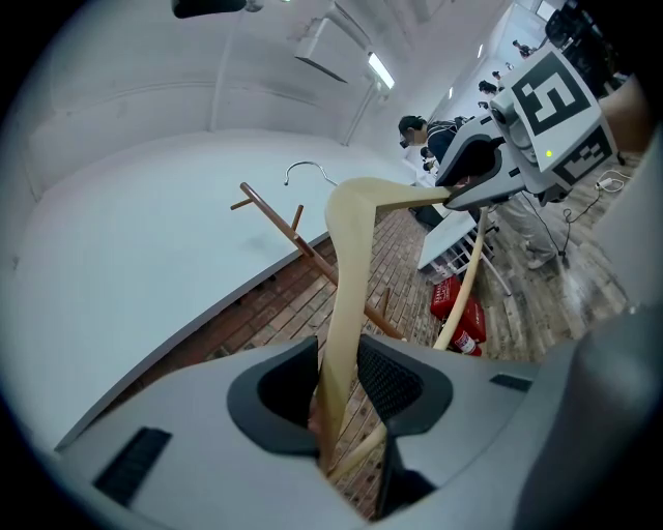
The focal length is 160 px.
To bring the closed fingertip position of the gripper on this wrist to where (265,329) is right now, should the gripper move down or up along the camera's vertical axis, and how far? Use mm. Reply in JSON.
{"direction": "down", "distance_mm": 212}

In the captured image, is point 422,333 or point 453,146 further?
point 422,333

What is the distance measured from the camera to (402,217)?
177.1cm

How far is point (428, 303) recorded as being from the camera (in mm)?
1034

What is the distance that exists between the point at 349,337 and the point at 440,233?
168.0 cm

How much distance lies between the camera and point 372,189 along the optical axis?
0.15 m

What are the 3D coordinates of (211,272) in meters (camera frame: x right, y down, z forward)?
(-0.418, 0.034, 0.463)

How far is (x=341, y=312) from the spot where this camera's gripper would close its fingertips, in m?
0.02

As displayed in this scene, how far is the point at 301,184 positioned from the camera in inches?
40.52

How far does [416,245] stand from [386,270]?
0.69m

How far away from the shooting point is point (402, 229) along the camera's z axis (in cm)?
157.3

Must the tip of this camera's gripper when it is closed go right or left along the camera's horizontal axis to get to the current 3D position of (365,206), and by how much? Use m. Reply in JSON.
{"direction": "right", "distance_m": 0.023}

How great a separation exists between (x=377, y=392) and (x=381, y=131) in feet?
14.89

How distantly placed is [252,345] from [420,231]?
1.99 m

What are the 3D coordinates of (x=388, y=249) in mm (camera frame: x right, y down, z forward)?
(458, -107, 1226)

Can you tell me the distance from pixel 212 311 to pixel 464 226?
5.210 feet

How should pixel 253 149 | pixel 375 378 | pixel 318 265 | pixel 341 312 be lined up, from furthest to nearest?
pixel 253 149
pixel 318 265
pixel 341 312
pixel 375 378

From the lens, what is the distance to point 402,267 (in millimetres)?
1158

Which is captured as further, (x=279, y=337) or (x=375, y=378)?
(x=279, y=337)

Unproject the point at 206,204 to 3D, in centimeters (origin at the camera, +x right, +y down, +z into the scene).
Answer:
(-60.1, -28.1, 60.1)

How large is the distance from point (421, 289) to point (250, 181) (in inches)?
54.95

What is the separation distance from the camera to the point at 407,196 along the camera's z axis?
0.15 metres

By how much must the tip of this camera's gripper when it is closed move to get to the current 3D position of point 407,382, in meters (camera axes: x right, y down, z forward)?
(0.027, 0.002, -0.052)

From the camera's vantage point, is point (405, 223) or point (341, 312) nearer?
point (341, 312)

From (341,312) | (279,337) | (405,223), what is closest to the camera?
(341,312)

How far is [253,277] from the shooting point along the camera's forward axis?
0.52m

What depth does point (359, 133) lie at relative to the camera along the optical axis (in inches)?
105.91
